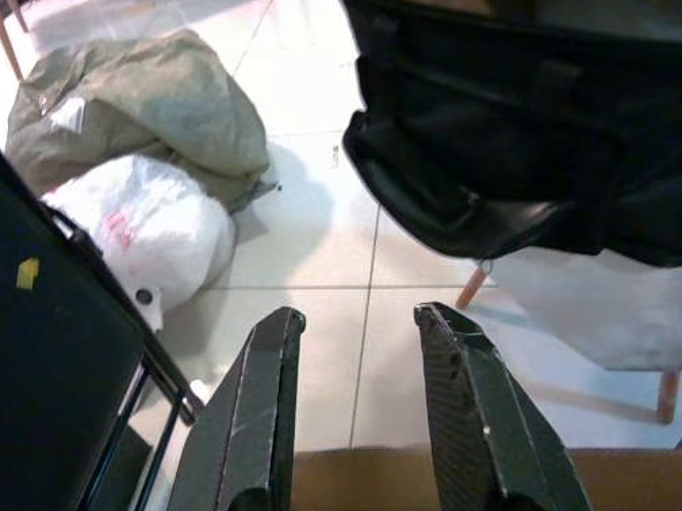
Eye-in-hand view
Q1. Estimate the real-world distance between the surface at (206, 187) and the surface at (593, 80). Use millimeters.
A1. 893

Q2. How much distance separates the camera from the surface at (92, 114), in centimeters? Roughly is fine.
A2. 106

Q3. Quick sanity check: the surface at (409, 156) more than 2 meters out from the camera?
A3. no

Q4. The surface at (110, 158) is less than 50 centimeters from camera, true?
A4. no

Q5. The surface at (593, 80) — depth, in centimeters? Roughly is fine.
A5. 45

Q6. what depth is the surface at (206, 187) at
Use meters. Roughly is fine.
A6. 1.20

